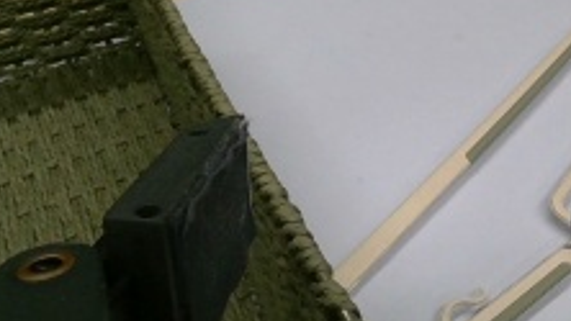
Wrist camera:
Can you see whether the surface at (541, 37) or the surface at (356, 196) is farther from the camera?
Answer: the surface at (541, 37)
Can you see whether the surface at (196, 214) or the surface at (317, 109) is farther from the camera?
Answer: the surface at (317, 109)
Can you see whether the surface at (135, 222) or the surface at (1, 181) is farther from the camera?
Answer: the surface at (1, 181)
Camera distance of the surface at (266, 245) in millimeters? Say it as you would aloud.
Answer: one hundred seventy-nine millimetres
